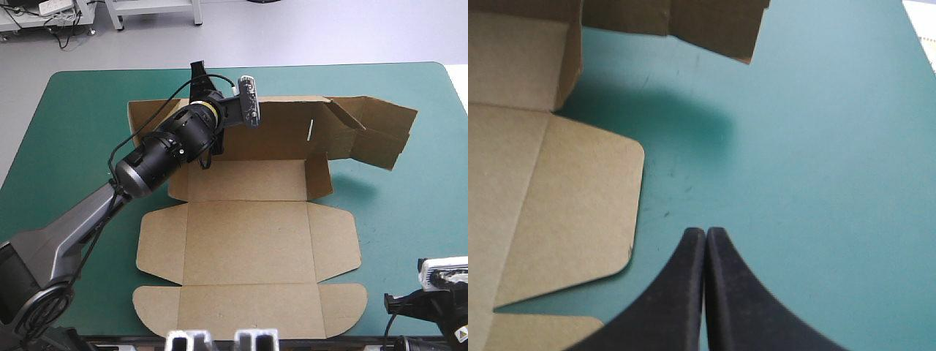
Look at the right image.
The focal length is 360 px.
Input: Before grasping the teal-green cover located at [819, 146], should you move the gripper right? (Y/N)
Output: Y
